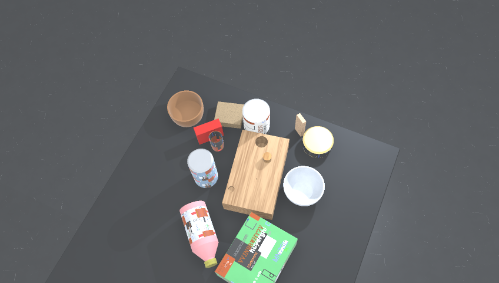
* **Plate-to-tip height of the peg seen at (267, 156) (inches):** 0.7
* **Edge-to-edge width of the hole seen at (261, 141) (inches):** 1.3
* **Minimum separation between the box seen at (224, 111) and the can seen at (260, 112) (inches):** 0.4
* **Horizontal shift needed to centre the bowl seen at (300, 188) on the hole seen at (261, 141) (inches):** 6.5
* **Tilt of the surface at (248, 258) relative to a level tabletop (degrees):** 0
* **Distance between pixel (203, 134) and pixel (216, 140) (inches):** 2.2
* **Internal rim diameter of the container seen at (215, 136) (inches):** 1.4
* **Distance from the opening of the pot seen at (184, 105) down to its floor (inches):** 1.7
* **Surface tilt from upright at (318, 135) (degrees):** 90
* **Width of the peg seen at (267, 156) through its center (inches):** 0.9
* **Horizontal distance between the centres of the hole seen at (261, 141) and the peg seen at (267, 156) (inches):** 2.1
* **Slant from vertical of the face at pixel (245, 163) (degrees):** 90
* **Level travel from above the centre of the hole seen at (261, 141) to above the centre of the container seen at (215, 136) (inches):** 5.0
